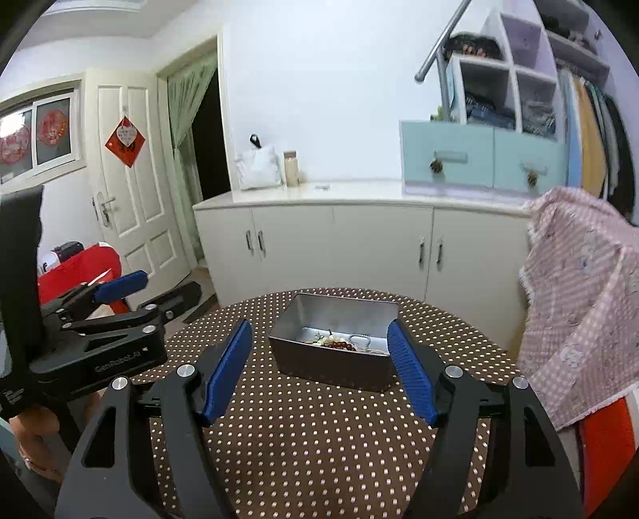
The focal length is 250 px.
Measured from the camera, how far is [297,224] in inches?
39.45

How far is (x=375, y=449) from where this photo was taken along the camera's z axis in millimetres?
188

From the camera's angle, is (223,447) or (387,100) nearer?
(223,447)

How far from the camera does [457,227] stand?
0.775 meters

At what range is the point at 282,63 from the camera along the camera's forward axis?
1.103 metres

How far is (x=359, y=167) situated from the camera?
4.094 feet

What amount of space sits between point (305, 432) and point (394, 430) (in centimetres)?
9.3

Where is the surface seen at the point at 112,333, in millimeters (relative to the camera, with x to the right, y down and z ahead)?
(-102, 36, 87)

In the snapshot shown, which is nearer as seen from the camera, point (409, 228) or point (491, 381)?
point (491, 381)

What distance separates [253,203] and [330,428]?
3.189ft

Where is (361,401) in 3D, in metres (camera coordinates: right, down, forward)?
(0.049, 0.159, 0.246)

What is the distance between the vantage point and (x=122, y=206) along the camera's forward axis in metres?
1.368

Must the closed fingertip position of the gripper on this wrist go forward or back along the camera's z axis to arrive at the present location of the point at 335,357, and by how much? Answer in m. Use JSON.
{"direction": "forward", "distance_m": 0.115}

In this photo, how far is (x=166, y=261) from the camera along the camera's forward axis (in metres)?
1.885

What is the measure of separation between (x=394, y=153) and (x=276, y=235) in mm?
730

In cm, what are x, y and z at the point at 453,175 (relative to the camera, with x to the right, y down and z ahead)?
(50.6, -32.1, 78.6)

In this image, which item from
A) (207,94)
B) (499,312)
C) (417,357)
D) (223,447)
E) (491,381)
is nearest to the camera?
(417,357)

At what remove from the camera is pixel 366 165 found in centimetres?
122.9

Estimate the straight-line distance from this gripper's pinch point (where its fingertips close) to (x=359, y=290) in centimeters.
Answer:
33.2

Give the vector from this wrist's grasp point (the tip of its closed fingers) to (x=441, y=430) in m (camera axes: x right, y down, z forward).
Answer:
(0.034, 0.012, -0.077)

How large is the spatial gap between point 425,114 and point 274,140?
0.863m

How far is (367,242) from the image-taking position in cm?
92.6

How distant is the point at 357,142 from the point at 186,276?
191.8cm

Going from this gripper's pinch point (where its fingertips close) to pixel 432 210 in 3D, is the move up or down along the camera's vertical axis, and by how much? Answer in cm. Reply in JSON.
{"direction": "up", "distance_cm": 21.2}

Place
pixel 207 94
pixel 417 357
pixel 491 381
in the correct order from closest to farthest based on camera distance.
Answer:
pixel 417 357
pixel 491 381
pixel 207 94

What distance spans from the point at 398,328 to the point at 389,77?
1.329 metres

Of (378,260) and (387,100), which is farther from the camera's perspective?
(387,100)
